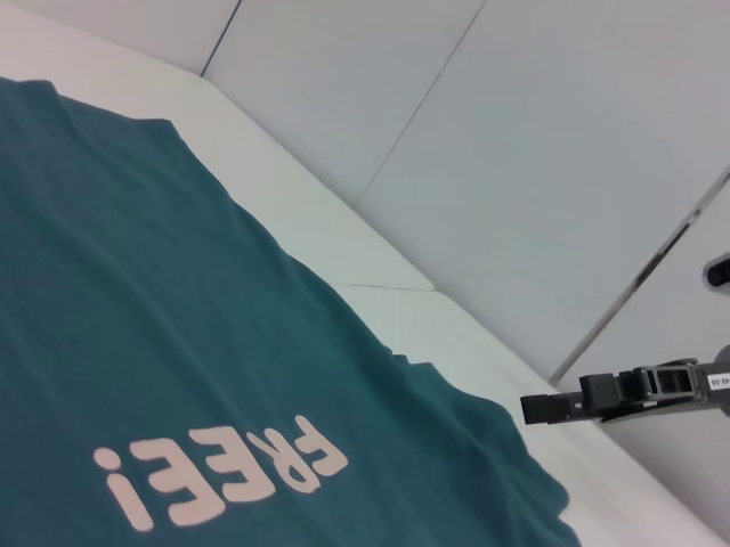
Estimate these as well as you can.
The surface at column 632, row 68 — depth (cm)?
83.3cm.
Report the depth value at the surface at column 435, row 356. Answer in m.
0.718m.
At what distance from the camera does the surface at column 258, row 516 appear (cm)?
36.6cm.
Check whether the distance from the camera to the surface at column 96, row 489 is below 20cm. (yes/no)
No.
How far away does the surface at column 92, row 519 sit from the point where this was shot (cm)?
30.4cm.
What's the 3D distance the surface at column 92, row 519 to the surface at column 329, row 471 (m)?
0.165m.
